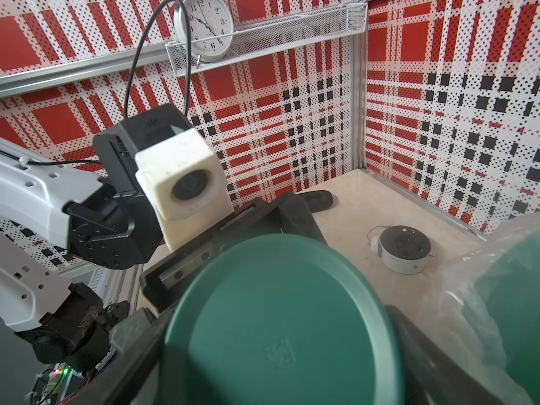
The depth at the spot at pixel 192,27 is 44.1 centimetres.
The depth at the spot at pixel 126,333 is 12.2 centimetres.
The depth at the spot at pixel 385,31 is 55.5 centimetres.
The depth at the spot at pixel 178,74 is 46.6 centimetres.
